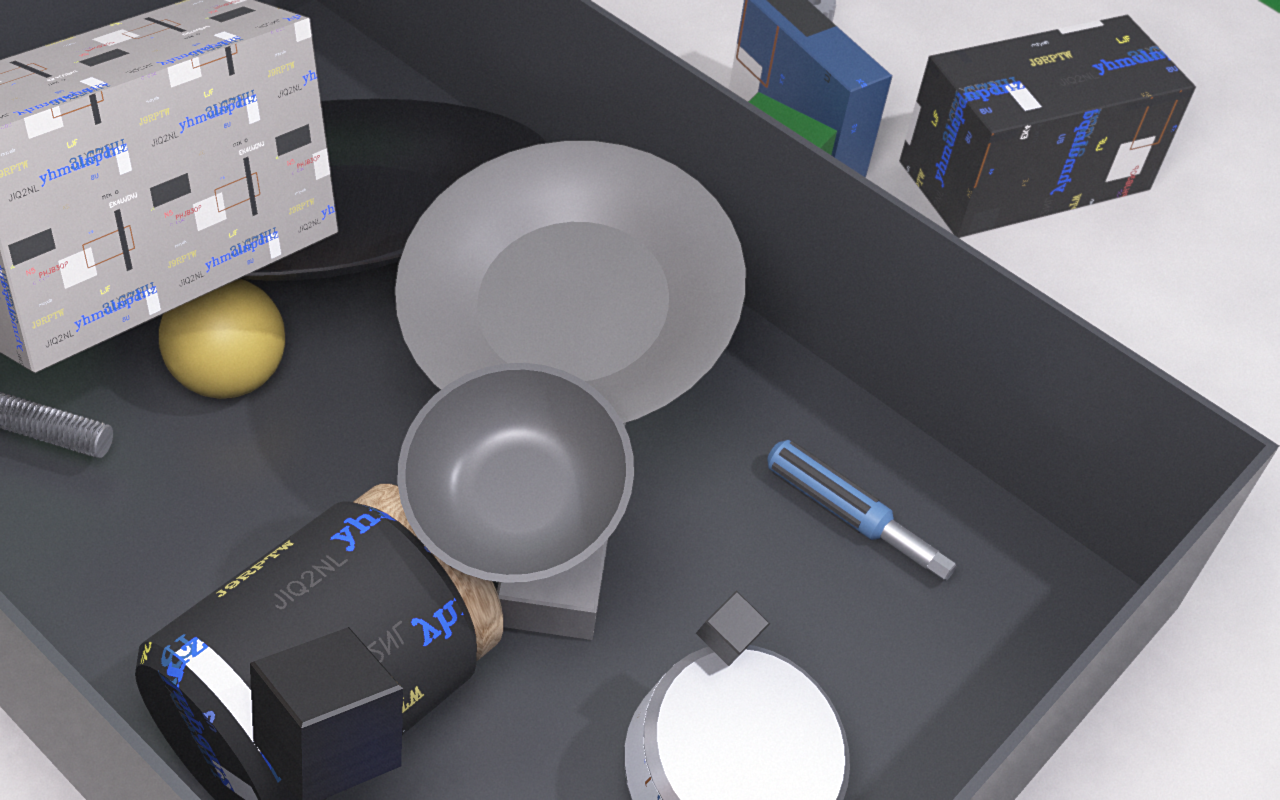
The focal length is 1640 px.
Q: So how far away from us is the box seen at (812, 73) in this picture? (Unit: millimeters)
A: Roughly 873mm
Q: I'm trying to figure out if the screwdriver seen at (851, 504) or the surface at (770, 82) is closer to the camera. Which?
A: The screwdriver seen at (851, 504)
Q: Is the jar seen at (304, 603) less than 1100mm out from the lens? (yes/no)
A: Yes
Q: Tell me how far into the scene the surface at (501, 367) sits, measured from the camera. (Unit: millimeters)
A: Roughly 640mm
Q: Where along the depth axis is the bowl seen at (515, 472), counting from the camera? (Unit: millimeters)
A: Roughly 645mm
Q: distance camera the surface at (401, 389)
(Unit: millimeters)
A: Roughly 785mm
